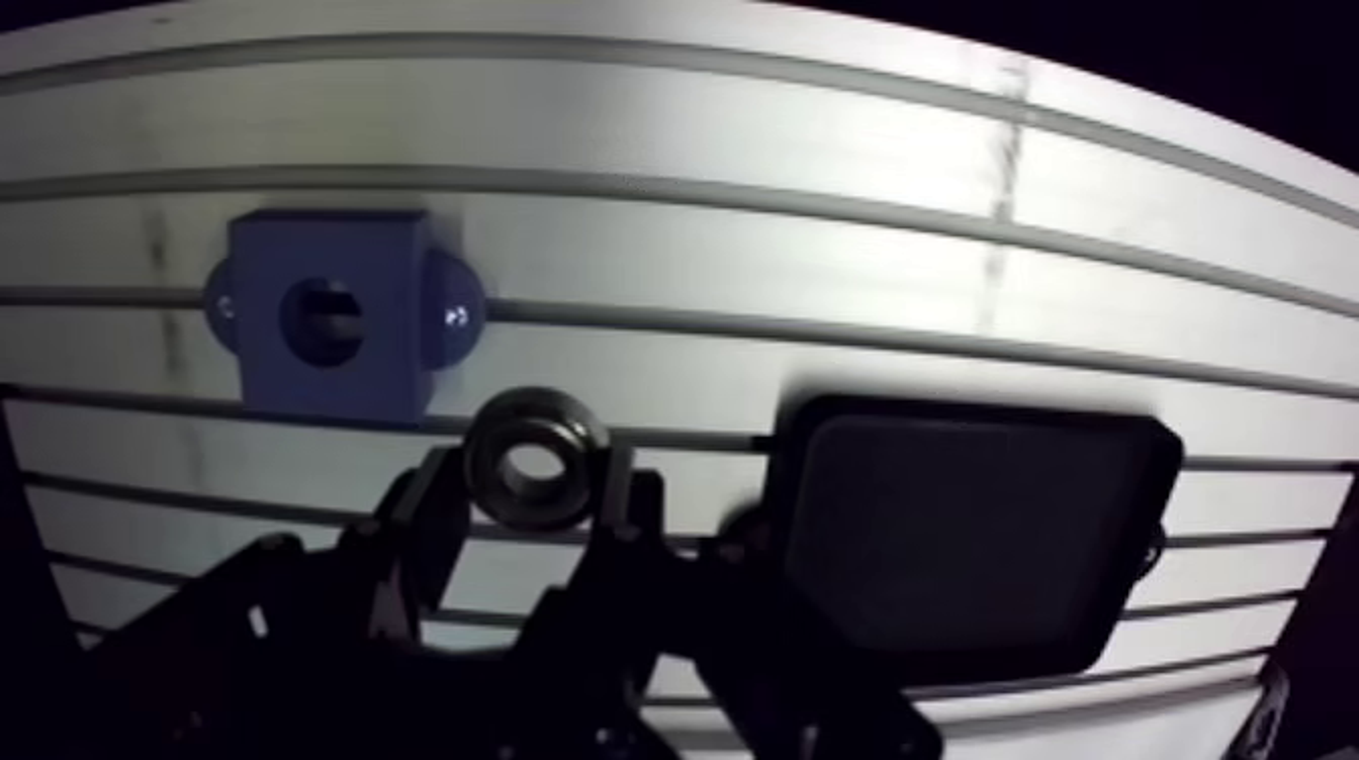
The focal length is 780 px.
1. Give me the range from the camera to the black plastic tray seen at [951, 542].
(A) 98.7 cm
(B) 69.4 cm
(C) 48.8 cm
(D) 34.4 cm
D
